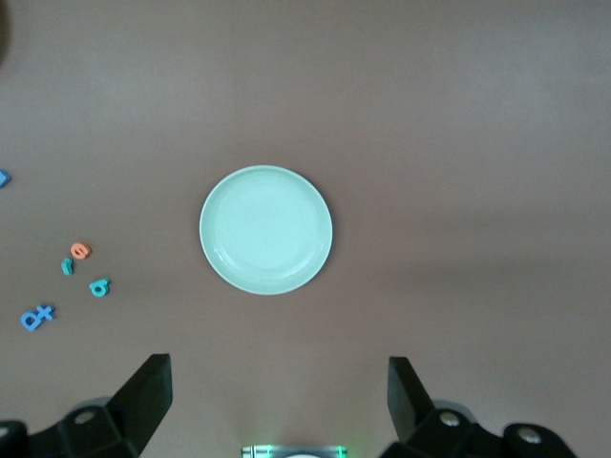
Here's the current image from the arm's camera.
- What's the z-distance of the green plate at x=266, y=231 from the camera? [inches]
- 22.6 inches.
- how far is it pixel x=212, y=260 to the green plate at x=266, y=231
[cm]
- 9.5 centimeters.
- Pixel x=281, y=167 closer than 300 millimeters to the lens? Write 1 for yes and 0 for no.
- 0
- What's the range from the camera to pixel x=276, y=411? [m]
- 0.663 meters.
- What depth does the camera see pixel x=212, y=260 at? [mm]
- 571 millimeters.
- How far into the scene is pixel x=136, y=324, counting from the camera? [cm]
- 62.5 centimeters.
